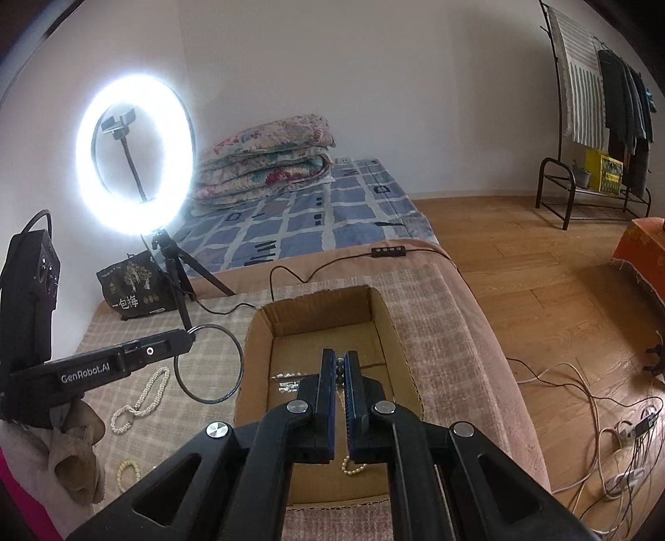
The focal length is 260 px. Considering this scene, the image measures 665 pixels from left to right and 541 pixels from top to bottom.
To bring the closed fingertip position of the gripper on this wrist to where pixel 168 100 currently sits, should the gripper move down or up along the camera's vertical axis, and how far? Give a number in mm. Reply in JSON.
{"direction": "up", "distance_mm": 271}

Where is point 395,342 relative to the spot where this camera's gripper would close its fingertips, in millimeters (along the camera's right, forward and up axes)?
(65, 141, -21)

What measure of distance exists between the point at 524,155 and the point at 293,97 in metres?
1.578

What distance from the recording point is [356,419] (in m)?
0.074

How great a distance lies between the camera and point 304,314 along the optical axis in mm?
362

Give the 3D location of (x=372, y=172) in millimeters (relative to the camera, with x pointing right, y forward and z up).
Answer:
(177, 1105, 550)

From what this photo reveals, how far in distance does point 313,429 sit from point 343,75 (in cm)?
158.6

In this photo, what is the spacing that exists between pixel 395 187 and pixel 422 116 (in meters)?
0.766

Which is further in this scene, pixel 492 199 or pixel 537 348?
pixel 492 199

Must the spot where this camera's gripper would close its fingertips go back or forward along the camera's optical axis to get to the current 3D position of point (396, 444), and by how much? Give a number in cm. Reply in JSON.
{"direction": "back", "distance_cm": 6.9}

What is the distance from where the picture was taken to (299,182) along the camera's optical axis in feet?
3.384

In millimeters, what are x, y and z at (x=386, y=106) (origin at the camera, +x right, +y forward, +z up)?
(299, 1180, 1054)

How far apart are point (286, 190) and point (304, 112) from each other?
609 mm

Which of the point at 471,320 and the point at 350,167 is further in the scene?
the point at 350,167

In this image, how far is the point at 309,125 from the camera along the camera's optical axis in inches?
33.80

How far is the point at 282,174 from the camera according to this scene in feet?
3.296

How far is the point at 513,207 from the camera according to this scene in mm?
1300

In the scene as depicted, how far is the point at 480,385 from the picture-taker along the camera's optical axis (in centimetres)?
24.5

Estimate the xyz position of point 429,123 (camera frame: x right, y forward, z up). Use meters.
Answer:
(0.567, 1.225, 0.991)

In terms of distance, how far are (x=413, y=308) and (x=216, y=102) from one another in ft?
5.259

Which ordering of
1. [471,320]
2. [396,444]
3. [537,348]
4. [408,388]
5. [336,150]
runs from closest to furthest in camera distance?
[396,444] < [408,388] < [471,320] < [537,348] < [336,150]

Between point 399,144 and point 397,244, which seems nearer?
point 397,244

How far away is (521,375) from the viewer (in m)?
0.542

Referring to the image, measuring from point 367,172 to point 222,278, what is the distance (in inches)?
34.29

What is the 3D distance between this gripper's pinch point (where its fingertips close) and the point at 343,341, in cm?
22.5

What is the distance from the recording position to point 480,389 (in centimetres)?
24.2

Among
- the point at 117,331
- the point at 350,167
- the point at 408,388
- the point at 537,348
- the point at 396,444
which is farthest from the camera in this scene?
the point at 350,167
